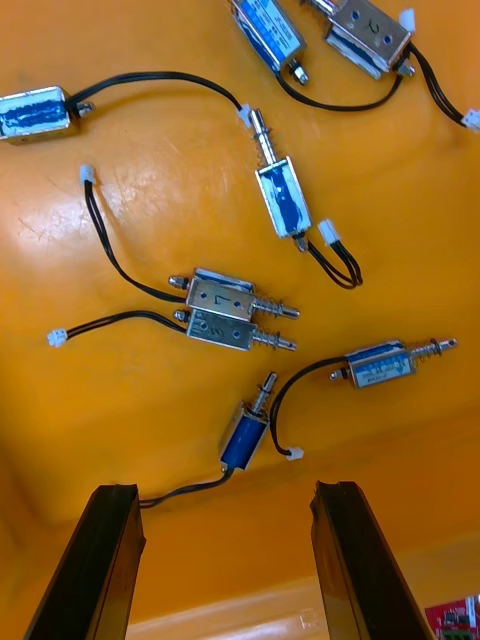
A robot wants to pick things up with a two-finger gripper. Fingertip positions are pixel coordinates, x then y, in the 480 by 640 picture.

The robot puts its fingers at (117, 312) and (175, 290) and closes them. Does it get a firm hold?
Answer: No

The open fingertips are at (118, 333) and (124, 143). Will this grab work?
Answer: No

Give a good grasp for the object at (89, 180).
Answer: [[94, 267], [146, 228]]

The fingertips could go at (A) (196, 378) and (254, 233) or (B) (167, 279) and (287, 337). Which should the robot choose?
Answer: A

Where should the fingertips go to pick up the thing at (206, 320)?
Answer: [[211, 359], [248, 258]]

